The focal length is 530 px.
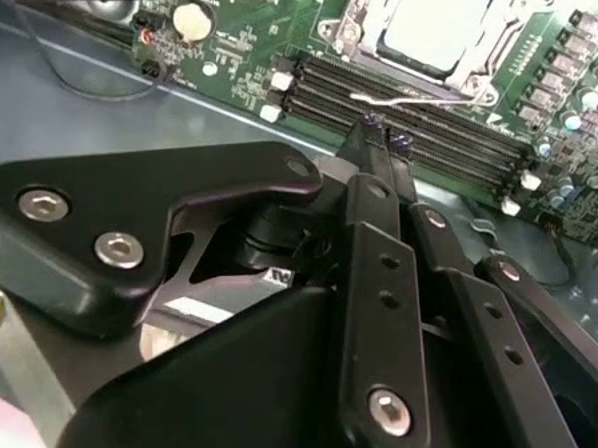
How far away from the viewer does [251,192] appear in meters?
0.100

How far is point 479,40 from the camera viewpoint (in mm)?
251

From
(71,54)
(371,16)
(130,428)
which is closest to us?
(130,428)

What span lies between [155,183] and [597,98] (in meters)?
0.251

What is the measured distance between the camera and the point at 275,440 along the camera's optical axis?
6.3cm

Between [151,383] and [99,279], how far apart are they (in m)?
0.015

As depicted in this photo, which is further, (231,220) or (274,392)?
(231,220)

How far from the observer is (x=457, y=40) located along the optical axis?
0.825 ft

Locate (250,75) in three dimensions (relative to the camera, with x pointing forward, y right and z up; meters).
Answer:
(0.290, -0.027, 0.082)

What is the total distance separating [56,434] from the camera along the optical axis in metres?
0.069

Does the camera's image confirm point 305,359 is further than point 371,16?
No

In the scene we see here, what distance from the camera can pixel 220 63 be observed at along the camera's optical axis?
289 millimetres

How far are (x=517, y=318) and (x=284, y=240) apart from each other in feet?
0.163

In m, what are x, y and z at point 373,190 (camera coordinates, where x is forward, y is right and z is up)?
(0.118, 0.017, 0.008)

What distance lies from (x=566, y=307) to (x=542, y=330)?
19.5cm

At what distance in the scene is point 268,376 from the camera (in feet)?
0.232

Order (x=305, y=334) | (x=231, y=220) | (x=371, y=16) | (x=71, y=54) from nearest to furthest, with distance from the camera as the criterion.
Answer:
(x=305, y=334)
(x=231, y=220)
(x=371, y=16)
(x=71, y=54)

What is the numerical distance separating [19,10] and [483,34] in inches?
9.32

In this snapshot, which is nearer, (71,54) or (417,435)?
(417,435)

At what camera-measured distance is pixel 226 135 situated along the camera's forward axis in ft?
0.934

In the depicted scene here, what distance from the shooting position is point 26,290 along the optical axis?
0.237ft

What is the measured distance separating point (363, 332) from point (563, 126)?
248 mm

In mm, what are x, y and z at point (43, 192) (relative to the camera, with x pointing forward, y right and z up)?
(77, -36, 5)
